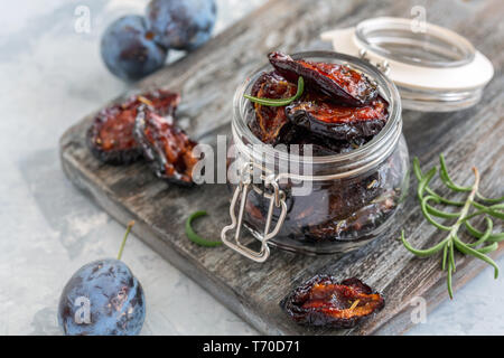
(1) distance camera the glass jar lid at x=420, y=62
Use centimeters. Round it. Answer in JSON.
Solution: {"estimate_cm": 53}
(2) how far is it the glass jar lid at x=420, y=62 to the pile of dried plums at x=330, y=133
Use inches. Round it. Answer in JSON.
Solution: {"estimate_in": 5}
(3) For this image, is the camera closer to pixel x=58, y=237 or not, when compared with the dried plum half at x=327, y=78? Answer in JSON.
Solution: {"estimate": false}
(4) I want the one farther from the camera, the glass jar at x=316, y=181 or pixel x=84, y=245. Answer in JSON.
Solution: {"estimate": "pixel x=84, y=245"}
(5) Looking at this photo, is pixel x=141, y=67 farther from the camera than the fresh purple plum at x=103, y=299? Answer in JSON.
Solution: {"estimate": true}
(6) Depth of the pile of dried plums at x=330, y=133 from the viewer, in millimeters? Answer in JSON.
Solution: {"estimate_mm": 436}
